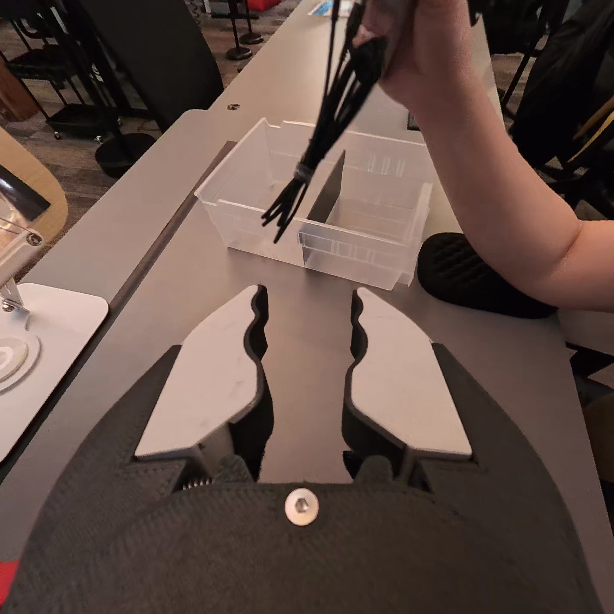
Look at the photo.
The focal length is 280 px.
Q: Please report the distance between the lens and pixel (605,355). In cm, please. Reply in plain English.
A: Along the camera's viewing axis, pixel (605,355) is 46.0 cm out.
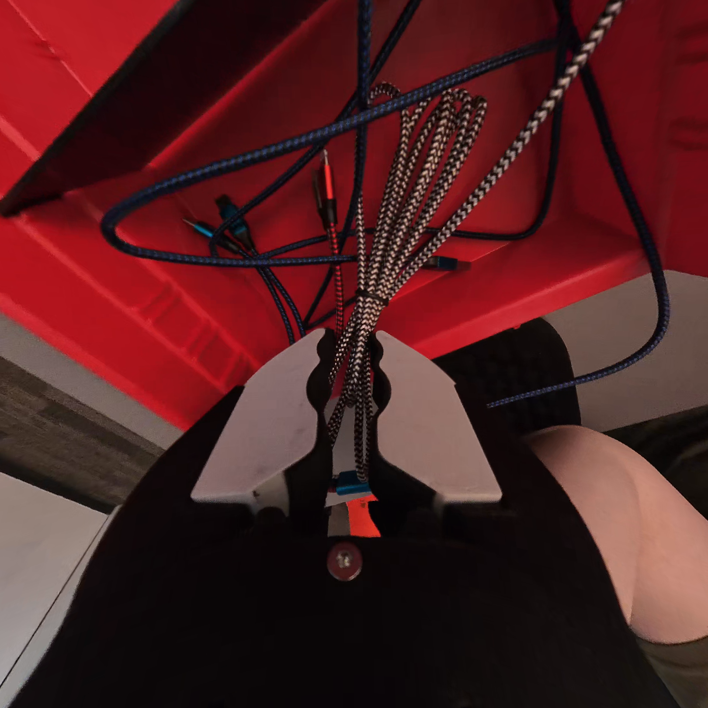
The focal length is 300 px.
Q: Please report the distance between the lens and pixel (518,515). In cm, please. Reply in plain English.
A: Along the camera's viewing axis, pixel (518,515) is 6.0 cm out.
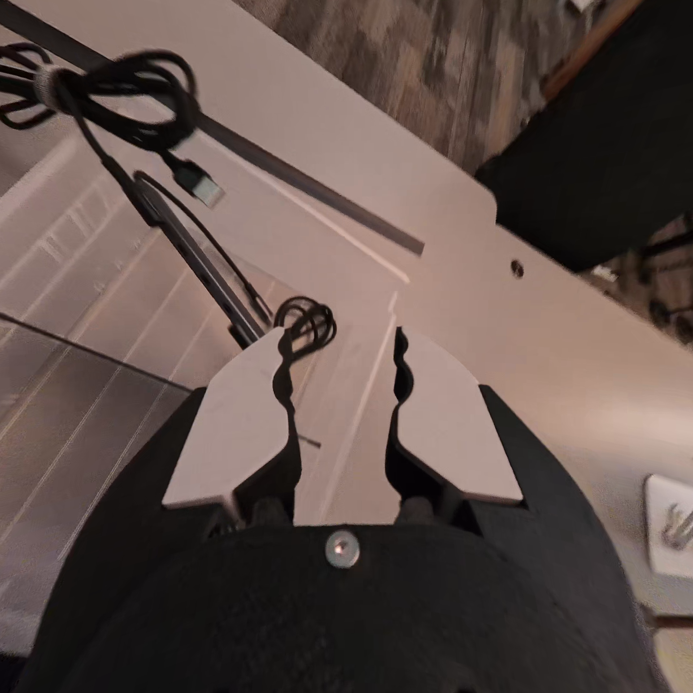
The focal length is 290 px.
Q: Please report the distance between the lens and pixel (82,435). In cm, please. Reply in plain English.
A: Along the camera's viewing axis, pixel (82,435) is 21.0 cm out.
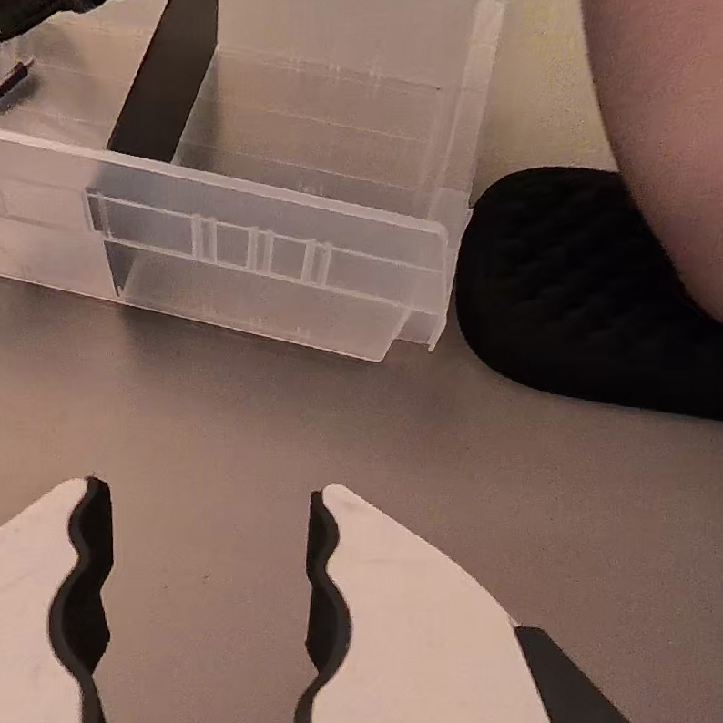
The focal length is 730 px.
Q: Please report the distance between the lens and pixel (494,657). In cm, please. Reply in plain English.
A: Along the camera's viewing axis, pixel (494,657) is 8.7 cm out.
